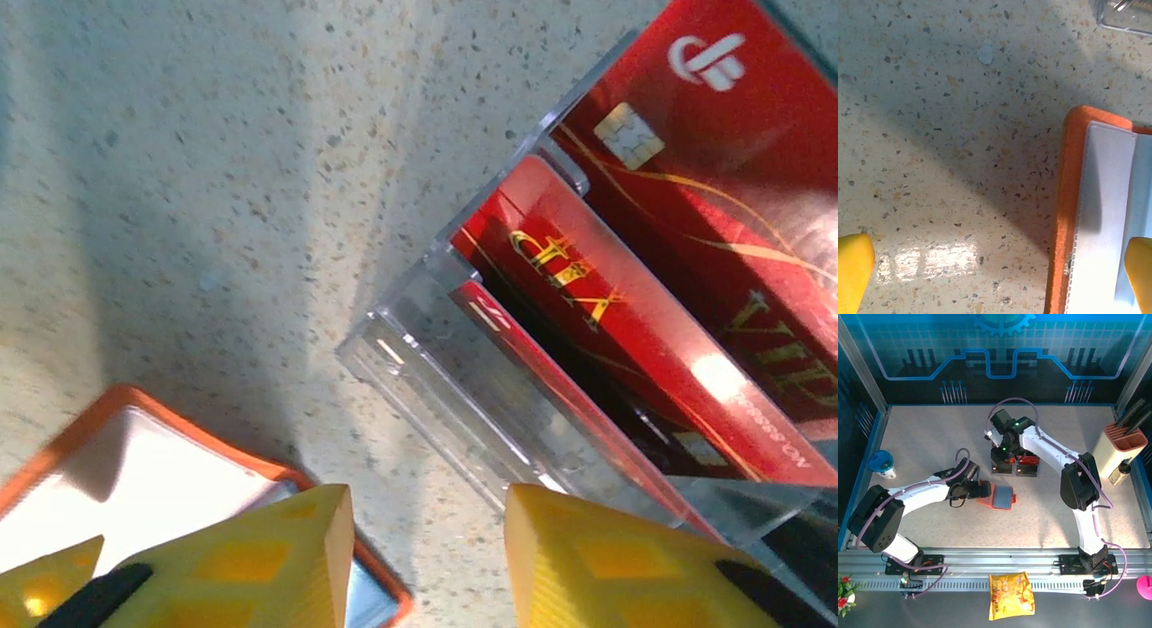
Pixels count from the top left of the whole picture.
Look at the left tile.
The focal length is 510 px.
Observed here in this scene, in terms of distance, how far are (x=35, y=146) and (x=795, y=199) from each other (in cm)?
24.1

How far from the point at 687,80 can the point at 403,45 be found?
0.413ft

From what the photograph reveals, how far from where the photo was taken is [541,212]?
0.099 m

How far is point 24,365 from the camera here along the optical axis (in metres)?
0.206

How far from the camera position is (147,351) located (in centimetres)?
20.1

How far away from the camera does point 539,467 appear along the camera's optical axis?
19.4 centimetres

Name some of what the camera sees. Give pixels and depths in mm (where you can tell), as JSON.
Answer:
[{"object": "clear plastic rack", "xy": [459, 393]}, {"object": "red credit cards", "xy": [629, 301], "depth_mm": 100}, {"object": "card holder", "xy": [587, 281], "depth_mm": 105}]

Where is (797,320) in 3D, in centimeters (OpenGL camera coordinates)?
(6.9, 0.0, -9.3)

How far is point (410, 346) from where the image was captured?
19.2 cm

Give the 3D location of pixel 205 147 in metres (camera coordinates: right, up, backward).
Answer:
(-0.080, 0.064, -0.189)

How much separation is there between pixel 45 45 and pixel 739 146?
0.759 feet

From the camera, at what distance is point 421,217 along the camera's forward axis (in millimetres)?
186

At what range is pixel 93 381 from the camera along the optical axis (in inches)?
8.04

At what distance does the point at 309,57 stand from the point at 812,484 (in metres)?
0.191

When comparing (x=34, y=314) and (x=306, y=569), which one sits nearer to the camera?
(x=306, y=569)

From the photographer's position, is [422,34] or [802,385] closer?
[802,385]

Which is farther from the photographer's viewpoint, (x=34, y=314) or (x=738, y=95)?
(x=34, y=314)

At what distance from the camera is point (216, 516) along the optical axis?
0.204 metres
